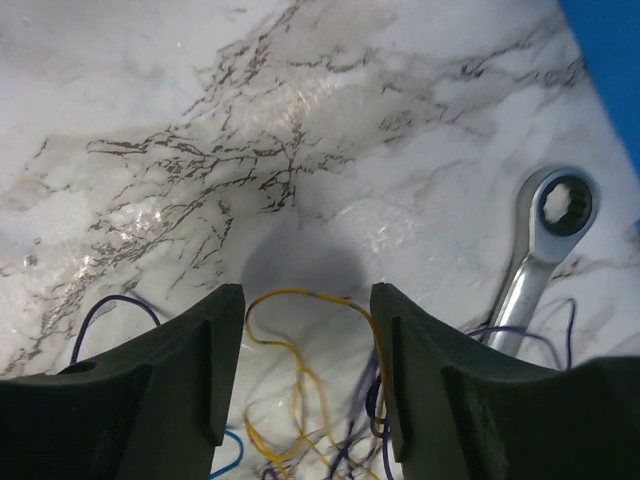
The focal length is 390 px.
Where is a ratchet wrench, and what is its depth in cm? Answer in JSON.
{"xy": [541, 240], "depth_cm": 16.6}
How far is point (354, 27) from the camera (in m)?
0.15
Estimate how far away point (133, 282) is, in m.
0.15
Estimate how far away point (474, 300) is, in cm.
17.8
